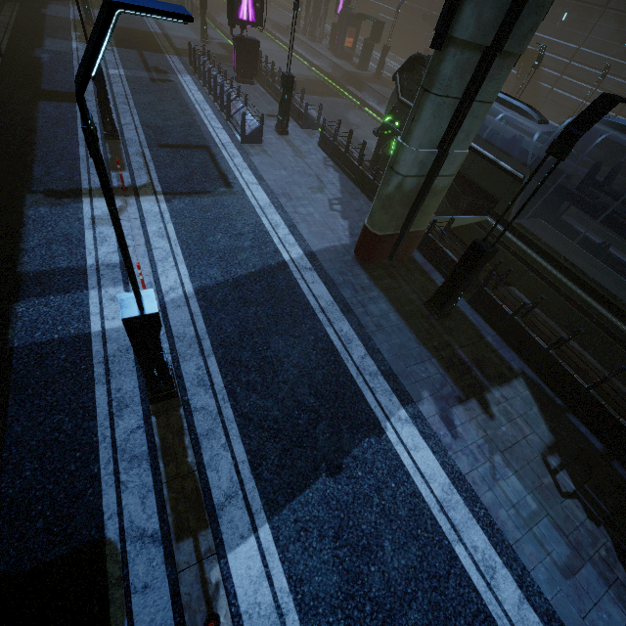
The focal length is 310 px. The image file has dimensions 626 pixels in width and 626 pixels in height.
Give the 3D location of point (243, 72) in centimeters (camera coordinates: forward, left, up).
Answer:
(1948, 435, 1495)

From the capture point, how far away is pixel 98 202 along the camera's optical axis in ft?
30.9

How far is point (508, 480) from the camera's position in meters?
6.44

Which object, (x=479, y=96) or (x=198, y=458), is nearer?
(x=198, y=458)

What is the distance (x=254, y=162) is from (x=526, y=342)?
11.9 metres

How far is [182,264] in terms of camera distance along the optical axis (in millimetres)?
8492

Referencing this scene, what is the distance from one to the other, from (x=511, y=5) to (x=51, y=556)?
11888 mm

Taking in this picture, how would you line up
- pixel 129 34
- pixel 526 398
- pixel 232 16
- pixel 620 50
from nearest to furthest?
pixel 526 398 → pixel 232 16 → pixel 129 34 → pixel 620 50

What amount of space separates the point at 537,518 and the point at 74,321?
10.2 meters

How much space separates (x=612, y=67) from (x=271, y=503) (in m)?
37.4

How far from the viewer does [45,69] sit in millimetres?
14953

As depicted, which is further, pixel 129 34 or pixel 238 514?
pixel 129 34

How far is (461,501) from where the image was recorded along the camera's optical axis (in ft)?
19.6

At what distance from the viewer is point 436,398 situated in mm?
7387

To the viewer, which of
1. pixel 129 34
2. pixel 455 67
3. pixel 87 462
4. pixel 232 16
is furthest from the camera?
pixel 129 34

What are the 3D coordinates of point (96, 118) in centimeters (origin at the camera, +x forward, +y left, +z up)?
(1290, 893, 800)

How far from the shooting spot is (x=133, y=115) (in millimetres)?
13727

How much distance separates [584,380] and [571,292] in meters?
3.19

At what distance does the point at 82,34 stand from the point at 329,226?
2244 cm

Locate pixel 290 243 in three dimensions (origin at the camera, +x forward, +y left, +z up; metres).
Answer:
(10.13, 0.71, 2.26)

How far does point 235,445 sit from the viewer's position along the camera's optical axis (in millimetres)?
5777

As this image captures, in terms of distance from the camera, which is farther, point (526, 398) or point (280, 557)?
point (526, 398)

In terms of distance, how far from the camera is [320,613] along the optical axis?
453cm
